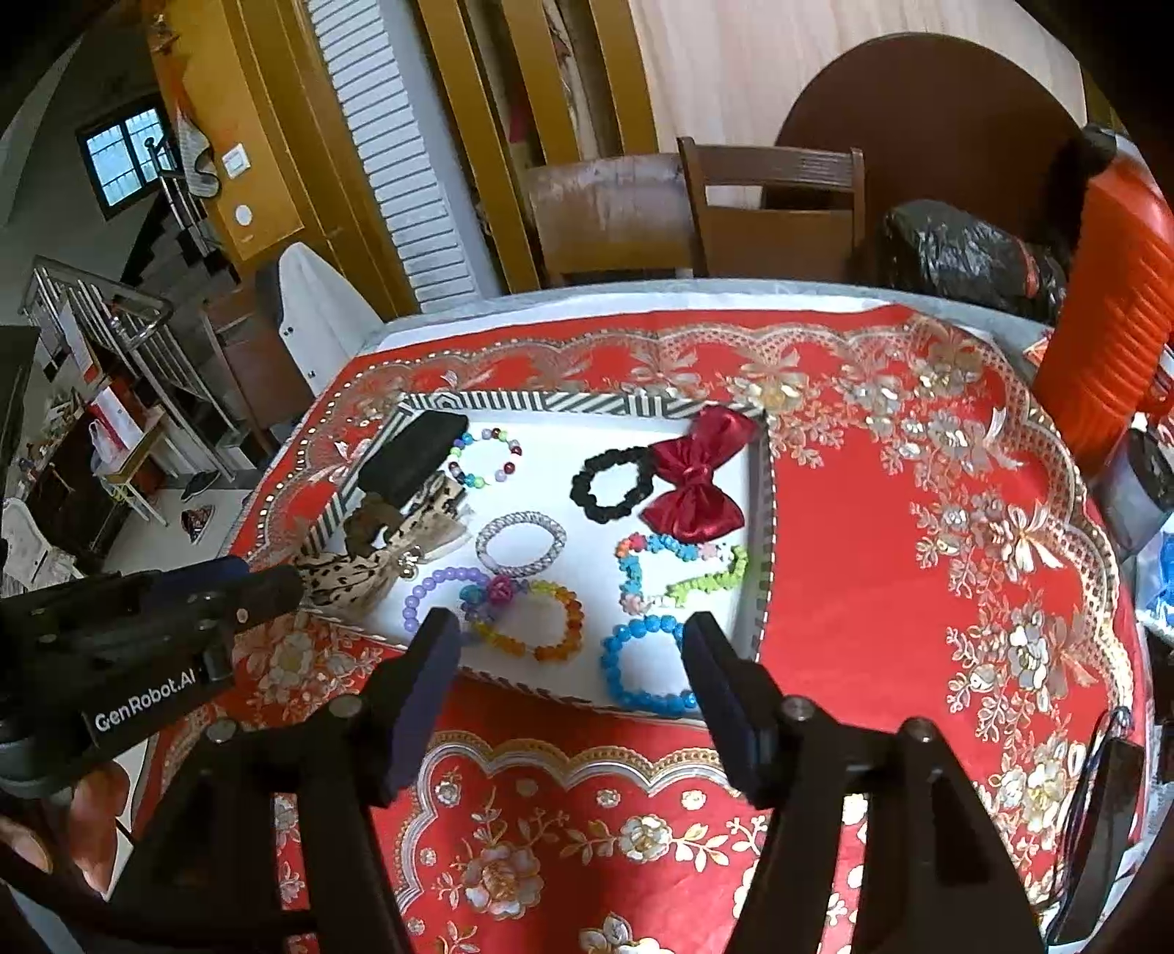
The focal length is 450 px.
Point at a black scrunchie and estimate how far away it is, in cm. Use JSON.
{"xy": [637, 455], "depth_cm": 33.4}
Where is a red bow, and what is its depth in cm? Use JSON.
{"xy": [695, 511], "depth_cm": 28.7}
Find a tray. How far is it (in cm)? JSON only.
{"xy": [560, 428], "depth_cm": 38.5}
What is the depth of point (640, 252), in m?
0.878
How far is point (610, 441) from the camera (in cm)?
36.3
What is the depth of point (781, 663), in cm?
22.8
